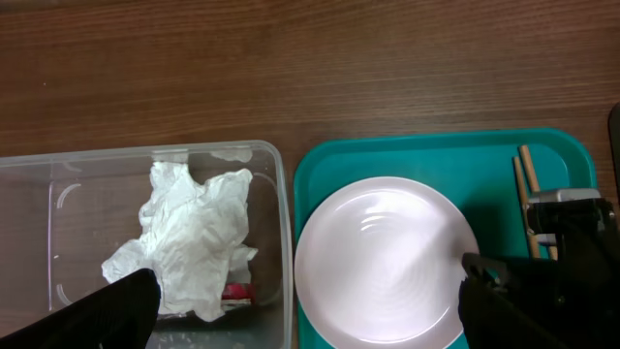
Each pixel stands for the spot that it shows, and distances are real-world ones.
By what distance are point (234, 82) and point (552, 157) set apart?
0.363 m

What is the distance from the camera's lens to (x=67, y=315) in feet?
0.210

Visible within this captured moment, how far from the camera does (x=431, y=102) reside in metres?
0.350

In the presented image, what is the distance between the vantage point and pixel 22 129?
39.3cm

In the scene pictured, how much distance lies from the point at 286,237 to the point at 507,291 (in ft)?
0.570

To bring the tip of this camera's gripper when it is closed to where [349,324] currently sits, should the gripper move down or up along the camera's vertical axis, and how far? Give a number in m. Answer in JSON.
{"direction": "down", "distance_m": 0.123}

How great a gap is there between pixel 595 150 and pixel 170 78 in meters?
0.484

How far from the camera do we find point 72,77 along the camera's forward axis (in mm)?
392

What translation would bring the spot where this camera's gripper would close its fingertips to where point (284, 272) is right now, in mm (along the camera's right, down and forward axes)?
(-21, 45, 160)

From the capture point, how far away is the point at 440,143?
33.9 cm

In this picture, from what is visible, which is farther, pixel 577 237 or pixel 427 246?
pixel 427 246

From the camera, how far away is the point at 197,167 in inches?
13.97

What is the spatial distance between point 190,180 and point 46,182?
0.669 ft

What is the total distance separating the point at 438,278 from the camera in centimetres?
32.6

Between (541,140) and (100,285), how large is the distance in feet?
1.713

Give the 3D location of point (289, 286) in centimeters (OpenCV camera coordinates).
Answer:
(-1.8, 8.9, 25.4)

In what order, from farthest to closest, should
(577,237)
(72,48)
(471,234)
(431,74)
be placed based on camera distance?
(72,48) > (431,74) > (471,234) > (577,237)

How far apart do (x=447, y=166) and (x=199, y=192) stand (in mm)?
267

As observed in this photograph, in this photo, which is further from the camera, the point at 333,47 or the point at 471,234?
the point at 333,47

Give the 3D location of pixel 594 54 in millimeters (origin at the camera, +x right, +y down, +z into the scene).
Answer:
(308, -131, 339)

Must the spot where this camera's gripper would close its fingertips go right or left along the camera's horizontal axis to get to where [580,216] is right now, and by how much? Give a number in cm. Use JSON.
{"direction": "right", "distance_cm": 17.6}

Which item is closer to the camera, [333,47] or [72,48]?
[333,47]

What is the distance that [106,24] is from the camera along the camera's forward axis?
15.48 inches

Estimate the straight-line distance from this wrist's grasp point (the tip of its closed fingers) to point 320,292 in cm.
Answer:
25.5

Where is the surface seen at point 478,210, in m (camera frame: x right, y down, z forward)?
(0.179, 0.038, 0.336)

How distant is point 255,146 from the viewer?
265 mm

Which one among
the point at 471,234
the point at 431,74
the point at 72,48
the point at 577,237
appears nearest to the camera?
the point at 577,237
